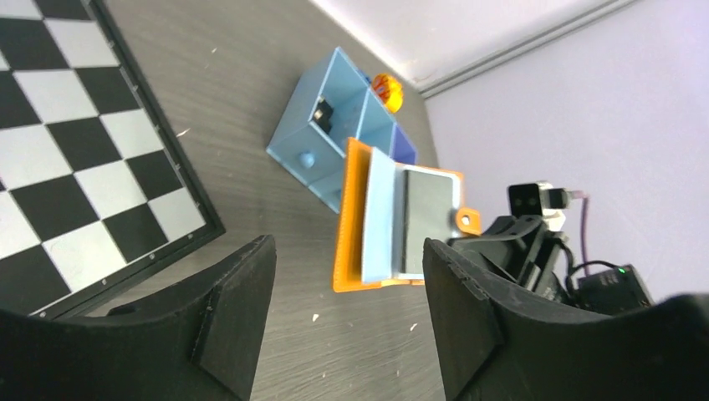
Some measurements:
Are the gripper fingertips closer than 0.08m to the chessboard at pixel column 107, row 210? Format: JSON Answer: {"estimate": false}
